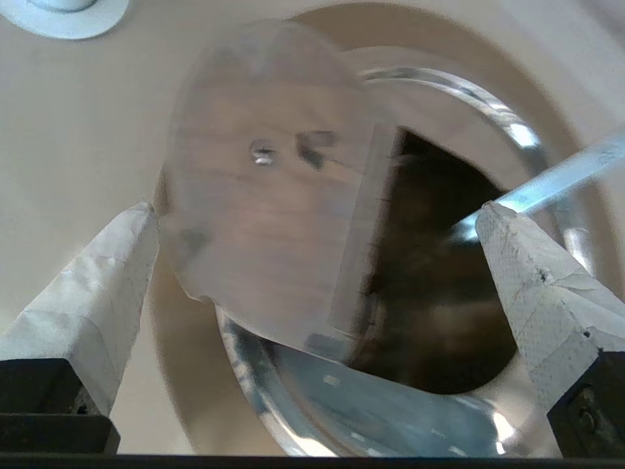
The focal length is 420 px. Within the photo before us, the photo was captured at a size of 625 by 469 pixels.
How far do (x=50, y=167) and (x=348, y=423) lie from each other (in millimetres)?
174

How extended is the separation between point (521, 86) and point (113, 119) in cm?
26.3

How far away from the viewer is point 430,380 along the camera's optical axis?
222mm

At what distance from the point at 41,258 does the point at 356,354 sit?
146 mm

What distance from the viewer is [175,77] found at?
0.200 metres

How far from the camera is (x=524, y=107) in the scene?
0.975 ft

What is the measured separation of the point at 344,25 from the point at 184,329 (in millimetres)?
193

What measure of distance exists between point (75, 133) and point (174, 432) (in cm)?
13.3

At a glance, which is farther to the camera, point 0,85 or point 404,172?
point 404,172

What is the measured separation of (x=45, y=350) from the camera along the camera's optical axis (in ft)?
0.234

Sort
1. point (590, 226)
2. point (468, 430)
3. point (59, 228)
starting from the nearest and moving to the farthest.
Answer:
point (59, 228) → point (468, 430) → point (590, 226)

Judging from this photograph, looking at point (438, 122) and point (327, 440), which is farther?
point (438, 122)

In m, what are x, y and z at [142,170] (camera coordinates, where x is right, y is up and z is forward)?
(-0.076, 0.029, 0.185)

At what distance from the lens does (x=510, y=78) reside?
29.6cm

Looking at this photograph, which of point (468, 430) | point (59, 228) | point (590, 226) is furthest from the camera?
point (590, 226)

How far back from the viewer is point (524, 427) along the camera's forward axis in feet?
0.776

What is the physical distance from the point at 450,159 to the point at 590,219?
126 millimetres

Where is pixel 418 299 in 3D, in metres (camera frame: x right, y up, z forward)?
(0.056, -0.035, 0.230)

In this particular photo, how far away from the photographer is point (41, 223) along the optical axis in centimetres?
16.2

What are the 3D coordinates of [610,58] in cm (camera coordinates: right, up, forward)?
(21.0, 12.4, 31.5)

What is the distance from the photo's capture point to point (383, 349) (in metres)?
0.215

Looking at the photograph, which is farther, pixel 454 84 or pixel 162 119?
pixel 454 84

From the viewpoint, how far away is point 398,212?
23.5cm
